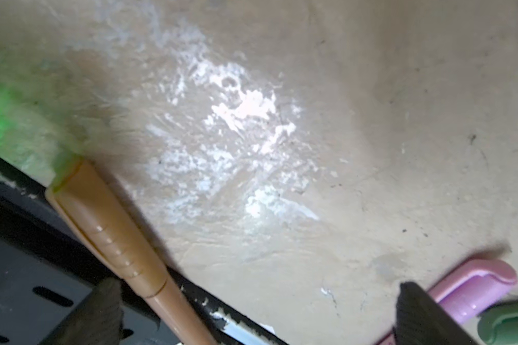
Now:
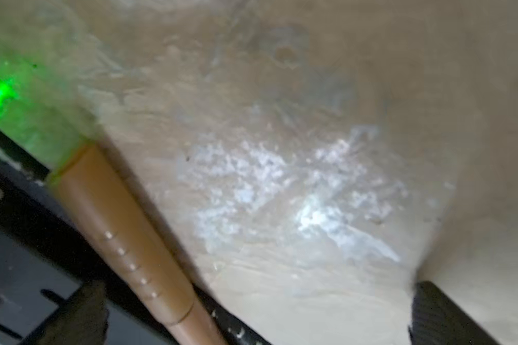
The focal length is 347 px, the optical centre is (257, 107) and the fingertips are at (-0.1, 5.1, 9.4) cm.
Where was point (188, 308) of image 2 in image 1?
[162, 283]
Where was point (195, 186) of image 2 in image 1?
[165, 182]
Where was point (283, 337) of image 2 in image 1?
[239, 297]
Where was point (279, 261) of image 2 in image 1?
[232, 233]
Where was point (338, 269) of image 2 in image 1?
[276, 232]
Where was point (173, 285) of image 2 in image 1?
[150, 264]
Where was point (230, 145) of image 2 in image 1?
[192, 149]
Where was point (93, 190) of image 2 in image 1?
[88, 194]
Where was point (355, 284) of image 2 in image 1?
[290, 242]
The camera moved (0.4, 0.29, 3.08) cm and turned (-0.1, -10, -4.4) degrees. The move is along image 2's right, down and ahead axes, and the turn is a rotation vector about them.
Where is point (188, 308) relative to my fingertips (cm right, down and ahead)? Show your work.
Same point in image 1: (162, 283)
Lens distortion: small
With the camera's turn undone = (162, 283) rotated by (0.1, 10, 4.4) degrees = (212, 271)
Shift in y = 271 - 308 = -37 px
Pixels from centre = 271 - 107 = 164 px
Depth = (focal length * move down - pixels from centre * move ahead) / shift = (347 * 0.29 - 164 * 3.08) / (-37) = (100.63 - 505.12) / (-37) = -404.49 / (-37) = 10.9 cm
Right of the camera ≈ -2.2 cm
Down from the camera ≈ 5.9 cm
From the fingertips = (right, down, depth) - fingertips = (-2.2, 5.9, 10.9) - (-0.1, 5.1, 9.4) = (-2.1, 0.8, 1.5) cm
Between the fingers? maybe
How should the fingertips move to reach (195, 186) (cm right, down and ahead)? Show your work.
Same point in image 1: (165, 182)
Lens distortion: small
With the camera's turn undone = (165, 182) rotated by (0.1, 10, 4.4) degrees = (222, 174)
Shift in x = 222 - 195 = 27 px
Pixels from centre = 222 - 257 = -35 px
Depth = (focal length * move right - pixels from centre * move ahead) / shift = (347 * 0.4 - (-35) * 3.08) / 27 = (138.8 - (-107.8)) / 27 = 246.6 / 27 = 9.1 cm
Right of the camera = (x - centre x) * depth / focal length = (195 - 257) * 9.1 / 347 = -1.6 cm
Down from the camera = (y - centre y) * depth / focal length = (186 - 107) * 9.1 / 347 = 2.1 cm
From the fingertips = (right, down, depth) - fingertips = (-1.6, 2.1, 9.1) - (-0.1, 5.1, 9.4) = (-1.5, -3.0, -0.3) cm
Between the fingers? no
